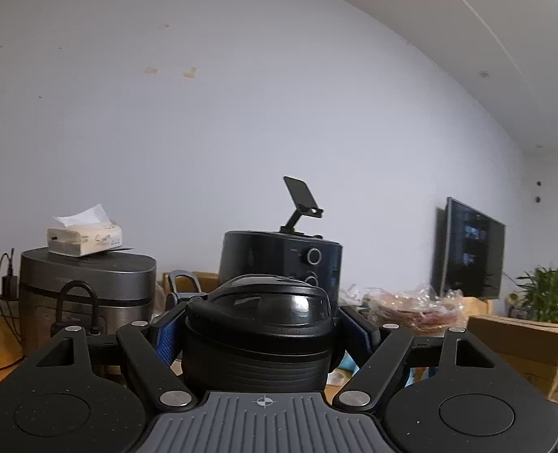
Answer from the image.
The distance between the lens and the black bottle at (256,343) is ninety-seven millimetres.
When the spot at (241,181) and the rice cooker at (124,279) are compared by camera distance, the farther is the spot at (241,181).
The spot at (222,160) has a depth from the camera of nine hundred ninety-two millimetres.
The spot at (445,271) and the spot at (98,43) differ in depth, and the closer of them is the spot at (98,43).
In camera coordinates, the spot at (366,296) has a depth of eight hundred seven millimetres.
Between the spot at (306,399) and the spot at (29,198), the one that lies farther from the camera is the spot at (29,198).
